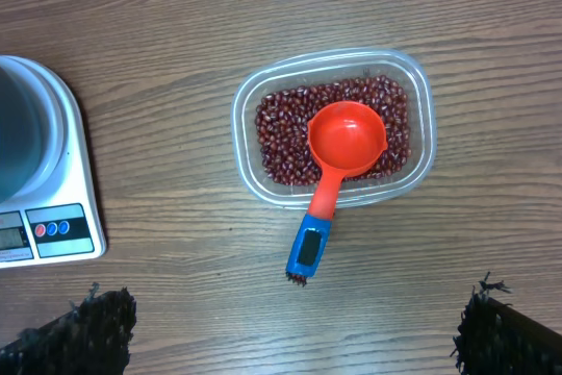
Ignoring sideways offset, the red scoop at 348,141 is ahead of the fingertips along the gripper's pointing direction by 201 millimeters.
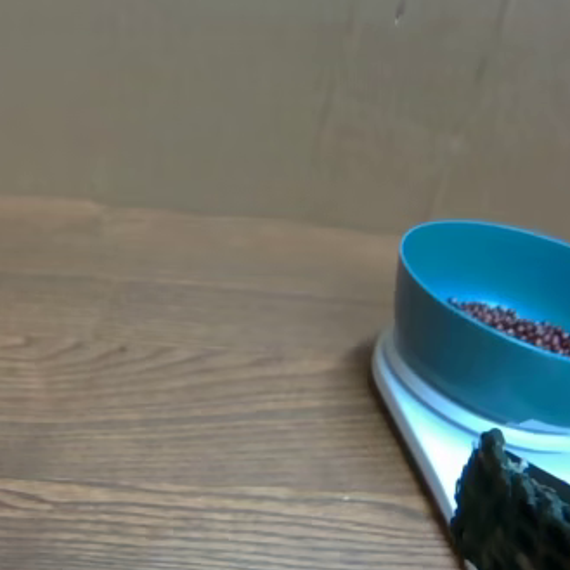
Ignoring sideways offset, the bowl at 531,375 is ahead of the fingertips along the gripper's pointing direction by 162 millimeters.
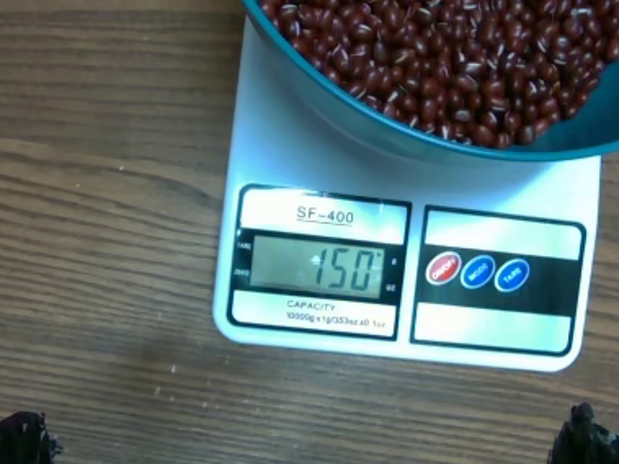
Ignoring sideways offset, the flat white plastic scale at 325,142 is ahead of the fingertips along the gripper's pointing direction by 137 millimeters.
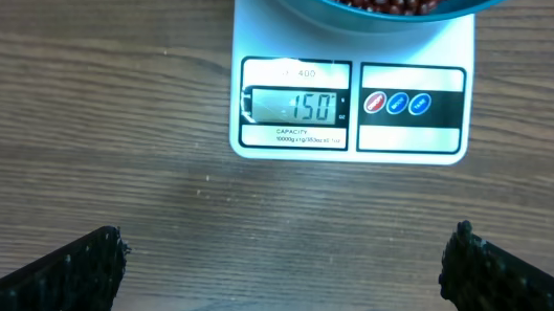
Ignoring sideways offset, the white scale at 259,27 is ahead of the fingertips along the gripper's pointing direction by 143 millimeters.
